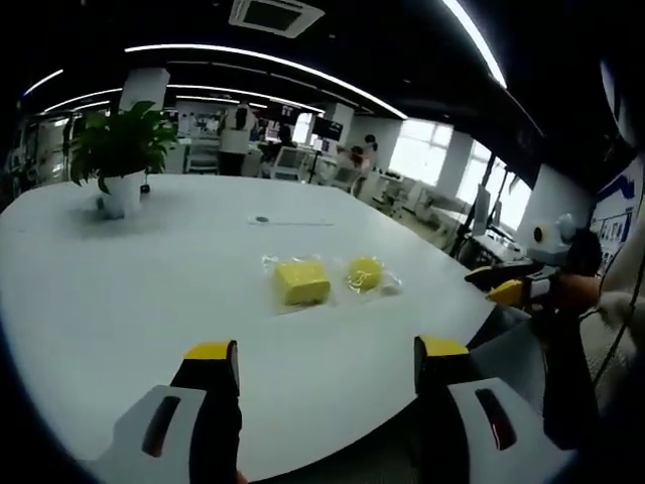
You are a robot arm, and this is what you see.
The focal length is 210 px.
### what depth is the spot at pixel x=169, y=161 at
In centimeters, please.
221.9 centimeters

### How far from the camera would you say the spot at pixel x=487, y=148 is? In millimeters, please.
661 millimeters

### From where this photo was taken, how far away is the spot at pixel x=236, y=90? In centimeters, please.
453.9 centimeters

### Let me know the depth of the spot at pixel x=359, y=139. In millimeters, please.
6480 millimeters

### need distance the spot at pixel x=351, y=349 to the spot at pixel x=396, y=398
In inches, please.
4.2 inches

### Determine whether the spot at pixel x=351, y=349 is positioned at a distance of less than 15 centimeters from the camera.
No

